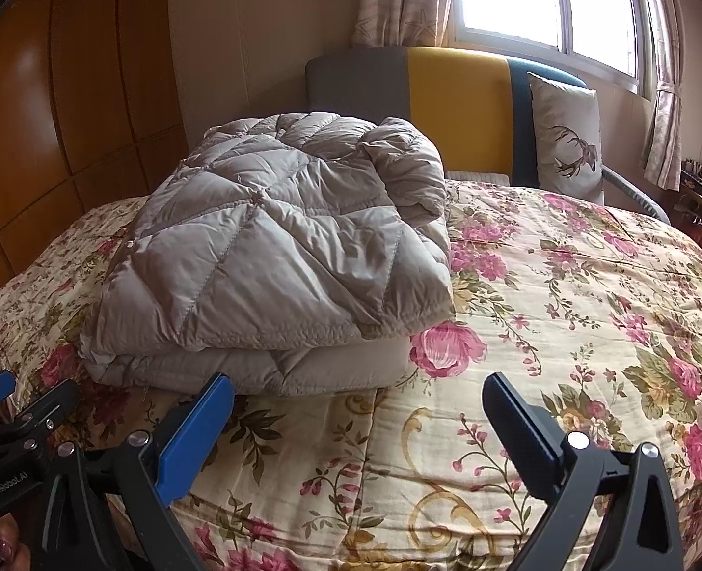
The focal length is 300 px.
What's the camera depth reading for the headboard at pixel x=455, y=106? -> approximately 89.8 centimetres
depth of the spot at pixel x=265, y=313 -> approximately 14.0 centimetres
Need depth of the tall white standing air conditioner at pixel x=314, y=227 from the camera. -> I can't tell, because I don't see any tall white standing air conditioner.
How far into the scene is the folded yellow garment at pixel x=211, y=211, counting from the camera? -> This image doesn't seem to have a folded yellow garment in it.
